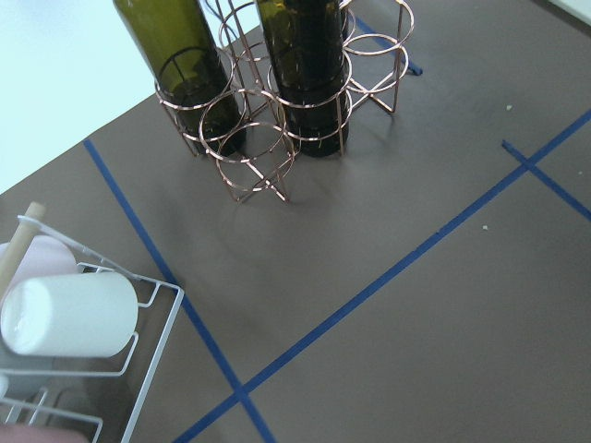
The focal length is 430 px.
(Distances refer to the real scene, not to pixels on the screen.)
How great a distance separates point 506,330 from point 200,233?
0.344 m

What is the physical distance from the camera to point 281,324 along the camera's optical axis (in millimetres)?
454

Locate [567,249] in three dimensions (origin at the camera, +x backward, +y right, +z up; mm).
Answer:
(-449, 284, -27)

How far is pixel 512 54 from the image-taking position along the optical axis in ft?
1.805

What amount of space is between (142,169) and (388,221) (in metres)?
0.313

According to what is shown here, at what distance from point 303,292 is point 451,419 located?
18.7cm

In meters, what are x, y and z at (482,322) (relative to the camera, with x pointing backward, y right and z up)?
(-0.432, 0.188, -0.099)

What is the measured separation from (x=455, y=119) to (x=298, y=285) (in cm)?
27.9

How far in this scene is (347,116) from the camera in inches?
19.50

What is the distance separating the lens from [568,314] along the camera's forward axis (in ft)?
1.393

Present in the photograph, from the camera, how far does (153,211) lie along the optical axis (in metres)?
0.523

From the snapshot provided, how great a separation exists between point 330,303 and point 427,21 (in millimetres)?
410

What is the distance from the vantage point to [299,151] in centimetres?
52.7

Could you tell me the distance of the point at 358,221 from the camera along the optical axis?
487 mm

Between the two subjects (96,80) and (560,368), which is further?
(96,80)

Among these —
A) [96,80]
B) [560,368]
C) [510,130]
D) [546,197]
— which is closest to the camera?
[560,368]

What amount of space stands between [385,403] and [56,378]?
344 mm

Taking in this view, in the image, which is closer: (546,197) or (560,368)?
(560,368)

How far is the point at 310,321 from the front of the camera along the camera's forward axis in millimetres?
451

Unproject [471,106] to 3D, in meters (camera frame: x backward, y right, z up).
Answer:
(-0.527, 0.215, 0.144)

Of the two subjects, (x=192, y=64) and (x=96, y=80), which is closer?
(x=192, y=64)

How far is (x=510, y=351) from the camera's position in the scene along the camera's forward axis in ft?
1.375

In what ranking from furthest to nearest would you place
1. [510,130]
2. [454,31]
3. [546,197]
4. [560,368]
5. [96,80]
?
1. [96,80]
2. [454,31]
3. [510,130]
4. [546,197]
5. [560,368]
